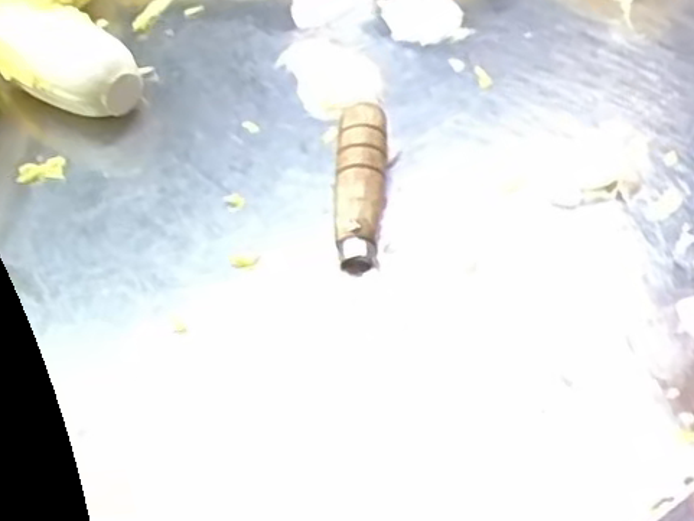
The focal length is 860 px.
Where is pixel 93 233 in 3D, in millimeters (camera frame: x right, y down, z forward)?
(-135, -15, 453)

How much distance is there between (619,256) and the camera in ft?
1.407

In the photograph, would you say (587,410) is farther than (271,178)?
No

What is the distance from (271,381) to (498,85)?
0.712 ft

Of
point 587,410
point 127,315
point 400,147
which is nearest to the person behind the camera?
point 587,410

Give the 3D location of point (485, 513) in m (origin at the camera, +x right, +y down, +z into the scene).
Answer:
(0.061, 0.111, 0.382)

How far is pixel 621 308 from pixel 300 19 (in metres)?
0.264

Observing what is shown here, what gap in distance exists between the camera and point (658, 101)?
481 mm

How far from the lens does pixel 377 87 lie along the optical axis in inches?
19.51

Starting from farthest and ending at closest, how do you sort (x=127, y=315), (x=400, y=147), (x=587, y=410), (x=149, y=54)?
(x=149, y=54)
(x=400, y=147)
(x=127, y=315)
(x=587, y=410)

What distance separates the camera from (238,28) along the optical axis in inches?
20.72

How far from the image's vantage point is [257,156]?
0.474m

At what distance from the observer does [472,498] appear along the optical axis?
1.260 ft

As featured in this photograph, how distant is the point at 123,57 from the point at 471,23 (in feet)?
0.685

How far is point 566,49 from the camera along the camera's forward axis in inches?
19.95

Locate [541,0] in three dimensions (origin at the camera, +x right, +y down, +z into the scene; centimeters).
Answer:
(12.2, -16.2, 53.6)

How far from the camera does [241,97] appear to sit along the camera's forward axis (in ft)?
1.640

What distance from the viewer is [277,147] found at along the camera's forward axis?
47.8cm

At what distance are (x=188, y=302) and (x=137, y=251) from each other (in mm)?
42

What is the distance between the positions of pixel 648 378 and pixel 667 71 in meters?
0.197

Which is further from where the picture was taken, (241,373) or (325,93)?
(325,93)

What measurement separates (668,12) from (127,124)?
33.1 cm

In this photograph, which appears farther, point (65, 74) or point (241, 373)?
point (65, 74)
